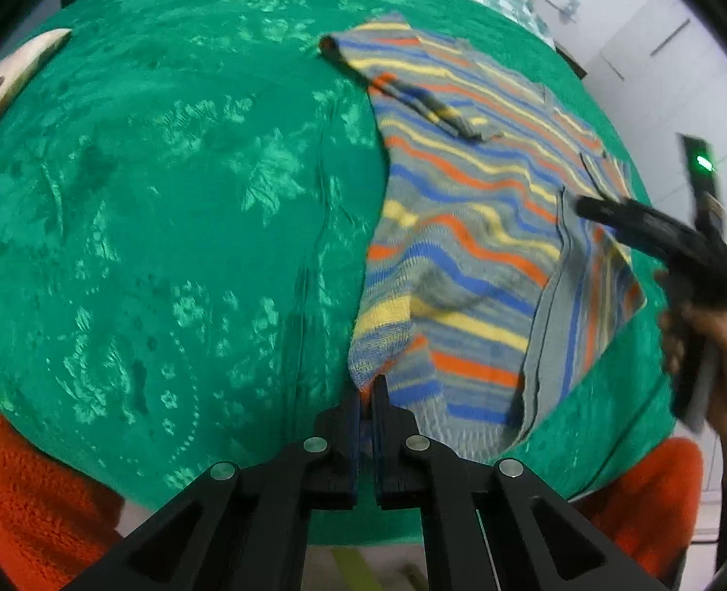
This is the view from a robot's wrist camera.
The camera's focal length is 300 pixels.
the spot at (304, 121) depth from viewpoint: 18 cm
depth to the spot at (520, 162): 24 cm
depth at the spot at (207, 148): 16 cm
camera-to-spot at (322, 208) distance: 17 cm
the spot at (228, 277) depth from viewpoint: 14 cm
